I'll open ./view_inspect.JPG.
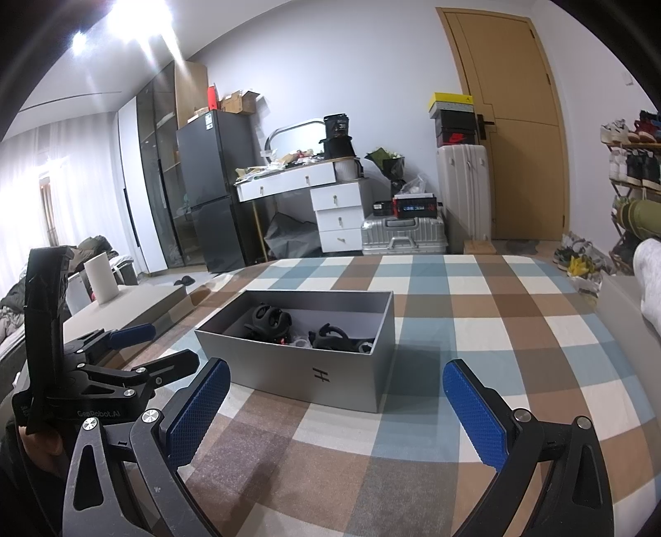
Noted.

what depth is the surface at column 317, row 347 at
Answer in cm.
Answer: 22.1 centimeters.
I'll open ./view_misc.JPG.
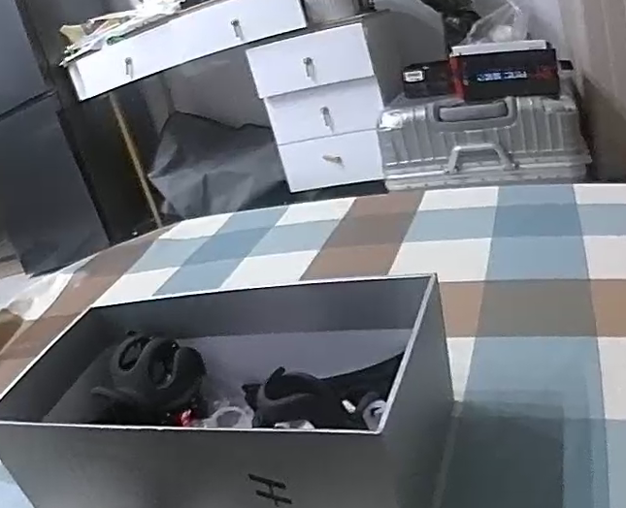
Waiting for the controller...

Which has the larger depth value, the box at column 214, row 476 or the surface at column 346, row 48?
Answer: The surface at column 346, row 48.
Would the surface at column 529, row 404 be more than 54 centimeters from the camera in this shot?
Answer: No.
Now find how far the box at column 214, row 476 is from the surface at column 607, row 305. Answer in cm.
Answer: 23.1 centimeters.
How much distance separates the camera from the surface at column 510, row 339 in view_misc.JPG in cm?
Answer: 29.1 centimeters.
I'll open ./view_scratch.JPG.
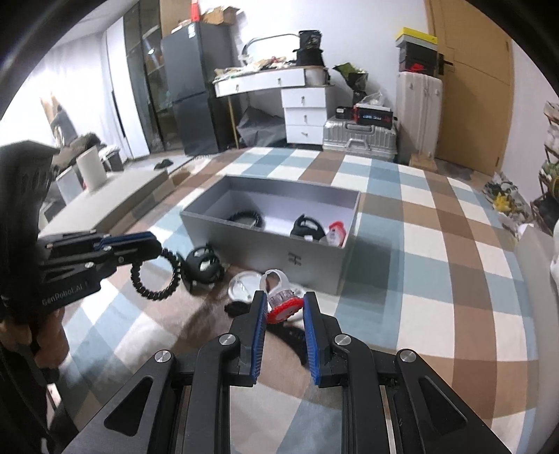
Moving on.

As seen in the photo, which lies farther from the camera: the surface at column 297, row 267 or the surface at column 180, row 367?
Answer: The surface at column 297, row 267.
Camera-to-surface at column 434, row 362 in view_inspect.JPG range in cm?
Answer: 23.0 centimeters.
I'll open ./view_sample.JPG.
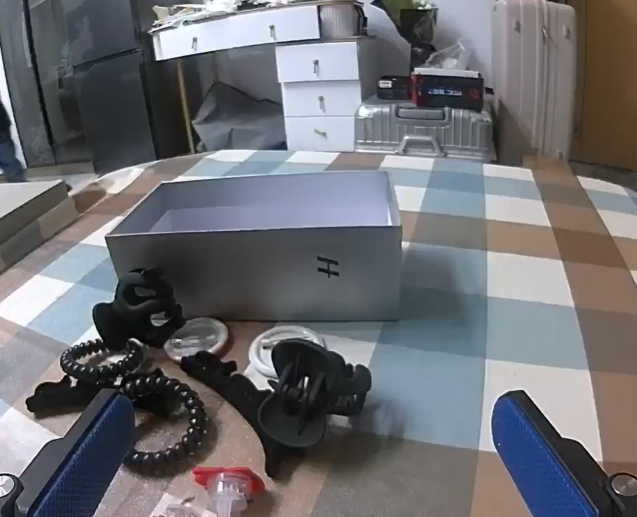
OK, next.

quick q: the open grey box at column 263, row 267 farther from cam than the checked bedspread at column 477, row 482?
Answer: Yes.
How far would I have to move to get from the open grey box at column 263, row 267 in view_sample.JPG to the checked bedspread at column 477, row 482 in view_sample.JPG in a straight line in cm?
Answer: 16.2 centimeters.
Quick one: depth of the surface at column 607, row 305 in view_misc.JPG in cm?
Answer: 30.0 centimeters.
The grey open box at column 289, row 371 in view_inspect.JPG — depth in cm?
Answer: 19.8 centimeters.
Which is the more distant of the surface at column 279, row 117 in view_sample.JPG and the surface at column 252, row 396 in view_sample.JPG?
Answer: The surface at column 279, row 117 in view_sample.JPG.
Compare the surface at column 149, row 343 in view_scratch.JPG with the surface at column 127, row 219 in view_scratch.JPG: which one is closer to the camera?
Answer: The surface at column 149, row 343 in view_scratch.JPG.
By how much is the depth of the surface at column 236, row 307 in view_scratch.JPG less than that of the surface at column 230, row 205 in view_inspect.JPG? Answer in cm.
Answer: 162.7 centimeters.
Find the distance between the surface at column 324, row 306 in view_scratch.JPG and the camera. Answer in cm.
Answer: 19.5 centimeters.
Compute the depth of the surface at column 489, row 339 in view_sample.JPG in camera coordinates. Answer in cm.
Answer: 23.6 centimeters.
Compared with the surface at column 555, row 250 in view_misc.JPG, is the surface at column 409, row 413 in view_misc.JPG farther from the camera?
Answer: No.
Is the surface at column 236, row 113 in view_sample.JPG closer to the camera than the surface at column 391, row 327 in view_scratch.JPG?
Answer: No.
